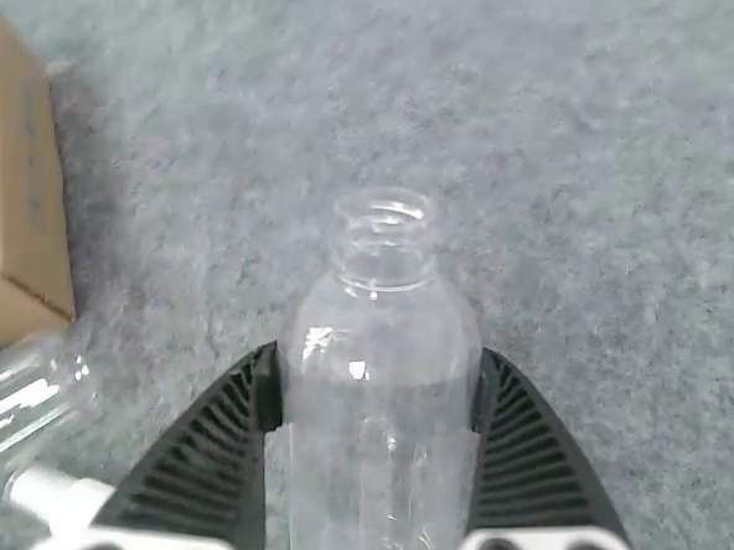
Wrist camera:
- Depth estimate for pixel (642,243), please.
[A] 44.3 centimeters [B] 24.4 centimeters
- B
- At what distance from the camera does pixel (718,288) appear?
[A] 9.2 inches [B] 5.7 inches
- A
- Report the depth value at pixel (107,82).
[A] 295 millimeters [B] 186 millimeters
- A
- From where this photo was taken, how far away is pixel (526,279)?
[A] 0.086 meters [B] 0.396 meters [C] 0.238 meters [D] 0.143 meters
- C
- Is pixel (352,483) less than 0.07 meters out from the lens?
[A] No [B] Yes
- A
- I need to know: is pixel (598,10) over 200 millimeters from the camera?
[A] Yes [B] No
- A
